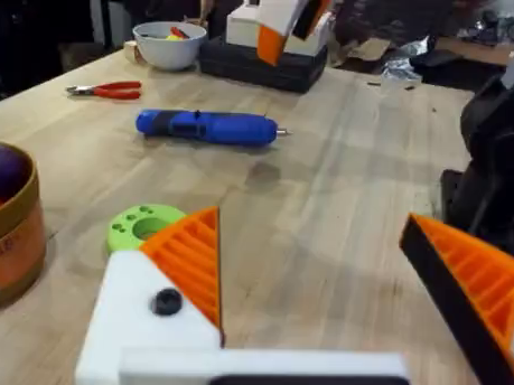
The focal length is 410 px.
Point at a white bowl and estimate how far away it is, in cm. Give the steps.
Location: (170, 55)
Endpoints: (138, 45), (199, 45)
Apparent size = 199 − 138 = 61 px
Physical size ≈ 12.2 cm
Distance from the camera = focal length × physical size ÷ apparent size = 410 × 12.2 ÷ 61 = 82.0 cm
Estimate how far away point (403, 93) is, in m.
0.819
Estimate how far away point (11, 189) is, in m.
0.363
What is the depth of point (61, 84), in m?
0.767
